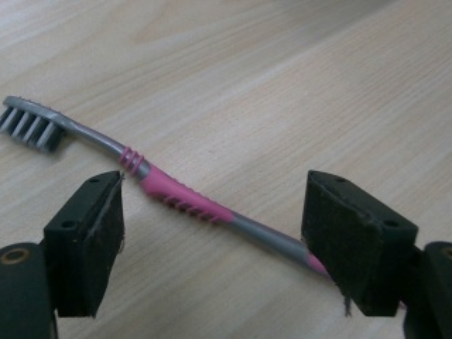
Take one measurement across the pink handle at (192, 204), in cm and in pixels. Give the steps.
Actual span: about 3.4 cm
Opposite edges: (146, 177), (218, 220)
Apparent span = sqrt((218 - 146)^2 + (220 - 177)^2) = 84 px
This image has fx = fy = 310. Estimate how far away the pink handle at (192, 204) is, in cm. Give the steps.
Depth = focal length * actual span / apparent span = 310 * 3.4 / 84 = 12.5 cm
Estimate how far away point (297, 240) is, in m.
0.124
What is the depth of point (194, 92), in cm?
14.9
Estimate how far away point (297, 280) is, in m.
0.123
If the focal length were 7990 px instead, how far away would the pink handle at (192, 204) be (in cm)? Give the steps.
Depth = focal length * actual span / apparent span = 7990 * 3.4 / 84 = 323.4 cm
